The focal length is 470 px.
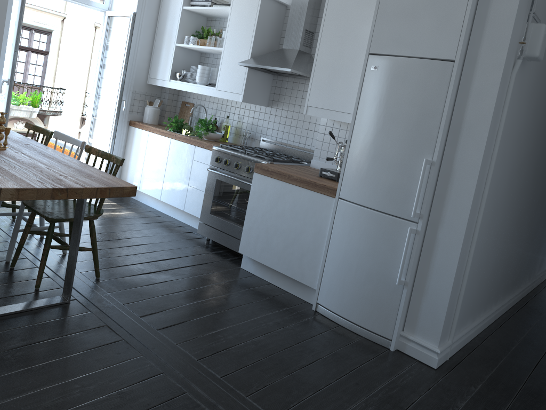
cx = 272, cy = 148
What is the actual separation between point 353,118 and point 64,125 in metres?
12.0

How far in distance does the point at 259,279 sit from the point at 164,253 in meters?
0.82

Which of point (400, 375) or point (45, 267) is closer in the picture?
point (400, 375)

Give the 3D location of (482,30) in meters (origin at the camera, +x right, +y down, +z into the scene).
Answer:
(1.23, -0.69, 2.75)

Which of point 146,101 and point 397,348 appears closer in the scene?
point 397,348

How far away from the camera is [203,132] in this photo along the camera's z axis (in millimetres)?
4793

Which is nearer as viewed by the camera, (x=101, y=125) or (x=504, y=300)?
(x=504, y=300)

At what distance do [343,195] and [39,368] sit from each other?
6.52 feet

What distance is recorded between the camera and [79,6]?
12956 millimetres

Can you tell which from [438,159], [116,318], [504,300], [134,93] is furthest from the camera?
[134,93]

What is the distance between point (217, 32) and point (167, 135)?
1317 millimetres

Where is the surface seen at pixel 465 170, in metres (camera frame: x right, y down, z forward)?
(1.13, 0.12, 2.76)

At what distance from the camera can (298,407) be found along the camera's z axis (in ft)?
7.13

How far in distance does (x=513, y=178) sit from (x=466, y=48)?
113cm

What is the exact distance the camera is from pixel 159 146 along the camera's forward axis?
5072 mm

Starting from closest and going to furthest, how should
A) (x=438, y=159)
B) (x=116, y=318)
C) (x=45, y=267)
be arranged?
1. (x=116, y=318)
2. (x=438, y=159)
3. (x=45, y=267)

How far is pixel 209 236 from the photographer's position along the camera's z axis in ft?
14.0

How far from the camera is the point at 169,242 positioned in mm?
4134

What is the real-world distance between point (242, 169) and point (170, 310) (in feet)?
4.88

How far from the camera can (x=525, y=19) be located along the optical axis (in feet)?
9.17

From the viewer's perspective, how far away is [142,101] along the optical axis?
552 centimetres

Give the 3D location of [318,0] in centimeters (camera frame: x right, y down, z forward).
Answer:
(43, -139, 440)

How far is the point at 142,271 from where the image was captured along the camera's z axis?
3375 mm
